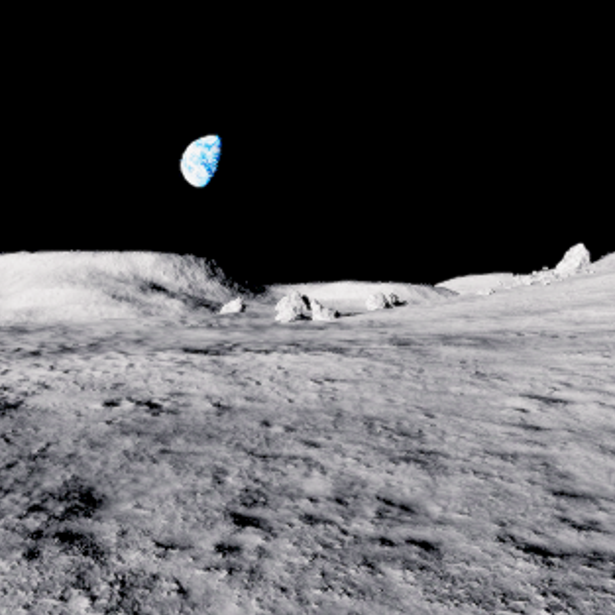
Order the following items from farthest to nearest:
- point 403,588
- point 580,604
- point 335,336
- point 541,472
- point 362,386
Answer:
point 335,336, point 362,386, point 541,472, point 403,588, point 580,604

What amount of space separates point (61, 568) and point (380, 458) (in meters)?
5.42

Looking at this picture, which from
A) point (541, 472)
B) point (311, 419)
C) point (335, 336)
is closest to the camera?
point (541, 472)

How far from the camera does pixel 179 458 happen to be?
12130 millimetres

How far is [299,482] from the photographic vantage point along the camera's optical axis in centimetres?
1030

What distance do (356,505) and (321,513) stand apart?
0.53m

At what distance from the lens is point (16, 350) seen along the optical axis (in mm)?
39228

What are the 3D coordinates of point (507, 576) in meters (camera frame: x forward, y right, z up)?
(6.64, 2.04, -2.62)

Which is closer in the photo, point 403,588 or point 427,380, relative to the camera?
point 403,588

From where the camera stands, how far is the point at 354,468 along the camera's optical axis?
10881mm

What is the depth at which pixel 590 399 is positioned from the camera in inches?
600

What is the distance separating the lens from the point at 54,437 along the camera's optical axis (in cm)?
1442

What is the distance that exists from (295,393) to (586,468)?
381 inches

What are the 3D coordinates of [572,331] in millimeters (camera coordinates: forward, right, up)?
(31551, 13727, -1227)

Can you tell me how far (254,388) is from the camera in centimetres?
2002

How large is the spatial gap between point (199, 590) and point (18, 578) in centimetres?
188

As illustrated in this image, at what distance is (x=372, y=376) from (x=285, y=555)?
13792mm

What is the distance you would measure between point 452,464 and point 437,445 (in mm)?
1317

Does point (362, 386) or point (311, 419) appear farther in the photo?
point (362, 386)

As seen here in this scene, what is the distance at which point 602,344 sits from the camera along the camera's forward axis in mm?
24907

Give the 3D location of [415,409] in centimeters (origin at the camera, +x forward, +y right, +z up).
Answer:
(1547, 267, -235)

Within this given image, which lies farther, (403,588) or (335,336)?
(335,336)

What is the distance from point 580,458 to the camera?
10670 mm
